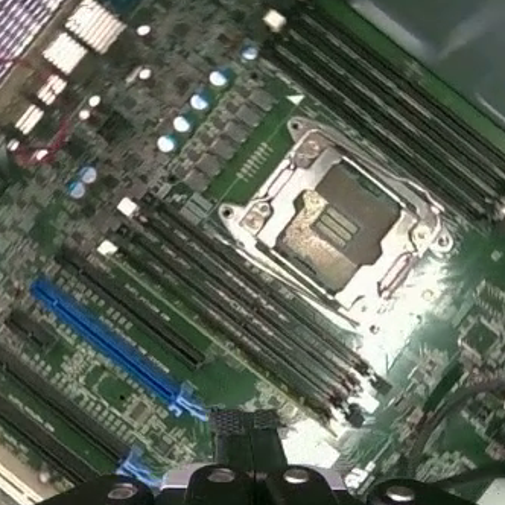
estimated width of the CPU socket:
0.083 metres.
